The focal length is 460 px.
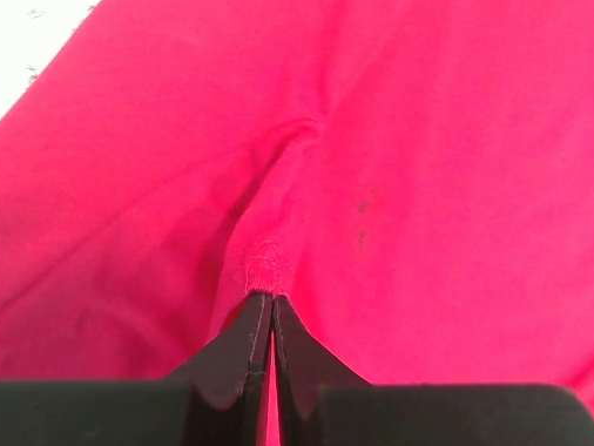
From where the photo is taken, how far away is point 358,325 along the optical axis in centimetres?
22.1

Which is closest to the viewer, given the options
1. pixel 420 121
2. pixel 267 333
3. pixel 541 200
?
pixel 267 333

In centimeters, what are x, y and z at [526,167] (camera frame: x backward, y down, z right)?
(-23.9, -2.8, 11.6)

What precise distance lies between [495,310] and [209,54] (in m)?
0.190

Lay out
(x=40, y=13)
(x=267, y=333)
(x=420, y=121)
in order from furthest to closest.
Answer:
(x=420, y=121) > (x=40, y=13) > (x=267, y=333)

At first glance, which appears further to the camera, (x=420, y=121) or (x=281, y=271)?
(x=420, y=121)

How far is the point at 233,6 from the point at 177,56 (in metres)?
0.030

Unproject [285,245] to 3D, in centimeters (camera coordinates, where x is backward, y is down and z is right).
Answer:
(-19.7, 1.0, -0.5)

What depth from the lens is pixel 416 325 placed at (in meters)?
0.231

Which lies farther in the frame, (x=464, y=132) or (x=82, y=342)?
(x=464, y=132)

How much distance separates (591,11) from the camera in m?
0.237

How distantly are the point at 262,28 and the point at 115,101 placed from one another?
65mm

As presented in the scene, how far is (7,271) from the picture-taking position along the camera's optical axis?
16.3cm

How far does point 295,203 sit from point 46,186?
9.9 centimetres

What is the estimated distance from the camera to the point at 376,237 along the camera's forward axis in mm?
217

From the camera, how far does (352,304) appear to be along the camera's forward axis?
218mm

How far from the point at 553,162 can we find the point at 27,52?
0.805 feet

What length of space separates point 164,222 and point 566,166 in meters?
0.206

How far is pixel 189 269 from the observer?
0.631 feet

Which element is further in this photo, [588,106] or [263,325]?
[588,106]

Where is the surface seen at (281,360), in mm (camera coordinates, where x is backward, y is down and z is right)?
(-91, 28, -3)

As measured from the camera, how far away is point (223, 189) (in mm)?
194

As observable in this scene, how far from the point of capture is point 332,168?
0.681 ft
